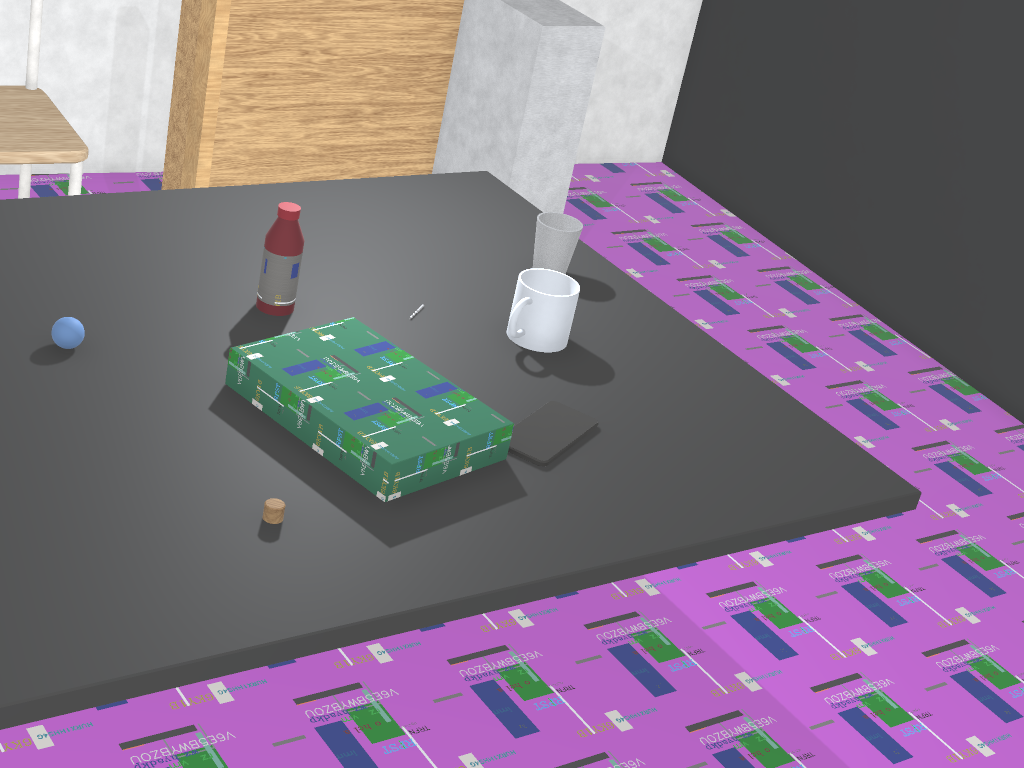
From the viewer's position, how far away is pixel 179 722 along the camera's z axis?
292.1 centimetres

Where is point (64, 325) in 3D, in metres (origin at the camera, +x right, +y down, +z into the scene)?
(-0.551, -0.072, 2.083)

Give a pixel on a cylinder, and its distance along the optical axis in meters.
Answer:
(273, 511), 1.847 meters

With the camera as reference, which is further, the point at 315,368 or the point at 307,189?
the point at 307,189

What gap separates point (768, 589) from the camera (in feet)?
12.015

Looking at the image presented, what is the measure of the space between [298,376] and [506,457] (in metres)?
0.272

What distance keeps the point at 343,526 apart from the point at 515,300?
58.3 cm

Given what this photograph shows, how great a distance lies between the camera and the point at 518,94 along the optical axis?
4437mm

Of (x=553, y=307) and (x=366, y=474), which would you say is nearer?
(x=366, y=474)

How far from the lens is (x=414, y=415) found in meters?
2.024

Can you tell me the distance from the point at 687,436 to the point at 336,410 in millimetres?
495

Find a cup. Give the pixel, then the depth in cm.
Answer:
(555, 240), 253.5 cm

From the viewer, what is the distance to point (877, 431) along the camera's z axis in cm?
443.6

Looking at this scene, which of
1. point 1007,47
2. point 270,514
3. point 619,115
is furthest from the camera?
point 619,115

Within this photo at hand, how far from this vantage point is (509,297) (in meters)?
2.497

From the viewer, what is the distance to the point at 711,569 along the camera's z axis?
12.099 feet

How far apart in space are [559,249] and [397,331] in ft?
1.120

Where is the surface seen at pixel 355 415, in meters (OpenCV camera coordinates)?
(-0.185, 0.037, 1.996)

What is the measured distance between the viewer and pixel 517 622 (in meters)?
3.374
